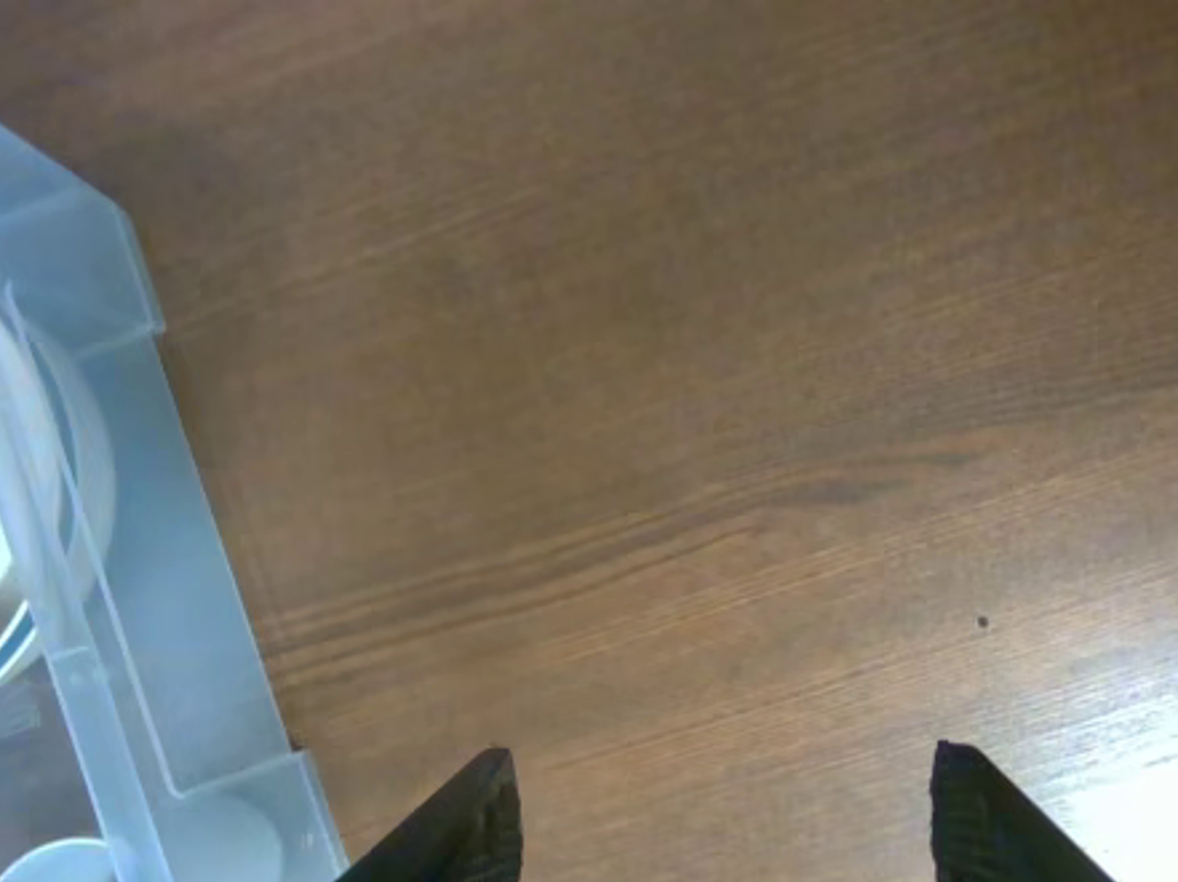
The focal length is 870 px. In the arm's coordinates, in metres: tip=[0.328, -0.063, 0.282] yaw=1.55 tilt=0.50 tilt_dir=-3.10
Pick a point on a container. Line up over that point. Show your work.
Container: at (134, 757)
Spot straight below the gripper: (729, 601)
Offset right in the picture ≈ -0.183 m
Offset up in the picture ≈ -0.042 m
Picture right, in the arm's axes = (cos(yaw), sin(yaw)) = (cos(1.55), sin(1.55)) = (0.021, 1.000)
Picture up, in the arm's axes = (-sin(yaw), cos(yaw)) = (-1.000, 0.021)
Move = offset right · picture right + offset up · picture up = -0.183 · (0.021, 1.000) + (-0.042) · (-1.000, 0.021) = (0.038, -0.184) m
New position = tip + move = (0.328, -0.063) + (0.038, -0.184) = (0.366, -0.247) m
Distance to move = √(0.038² + (-0.184)²) = 0.188 m
Lined up to begin with (within 0.02 m)? 0.188 ≥ 0.02, so no
